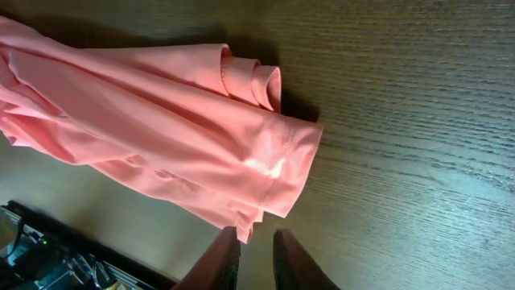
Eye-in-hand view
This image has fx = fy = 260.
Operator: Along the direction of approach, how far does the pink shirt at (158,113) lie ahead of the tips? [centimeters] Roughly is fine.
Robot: Looks like 10 centimeters.
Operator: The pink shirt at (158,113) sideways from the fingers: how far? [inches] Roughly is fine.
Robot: 3 inches to the left, approximately.
